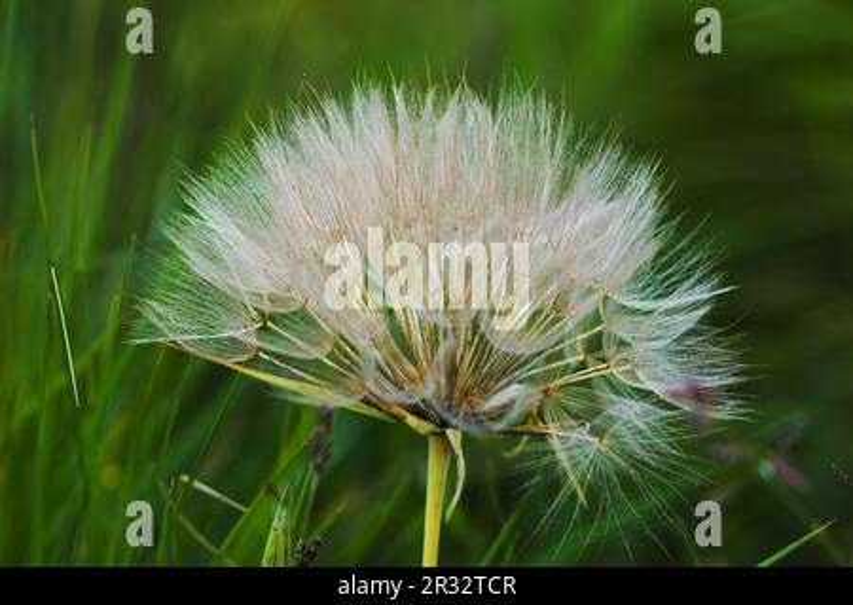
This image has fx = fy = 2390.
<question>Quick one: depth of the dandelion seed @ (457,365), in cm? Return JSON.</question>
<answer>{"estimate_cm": 31.7}</answer>
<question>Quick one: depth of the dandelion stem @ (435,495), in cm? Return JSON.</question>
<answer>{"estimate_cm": 31.2}</answer>
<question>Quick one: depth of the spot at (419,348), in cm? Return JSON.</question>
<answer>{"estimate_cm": 32.1}</answer>
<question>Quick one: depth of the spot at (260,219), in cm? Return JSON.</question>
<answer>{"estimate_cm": 33.5}</answer>
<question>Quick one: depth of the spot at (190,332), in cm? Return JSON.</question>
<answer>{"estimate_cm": 33.3}</answer>
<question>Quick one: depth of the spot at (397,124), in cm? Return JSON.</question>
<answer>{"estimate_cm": 33.9}</answer>
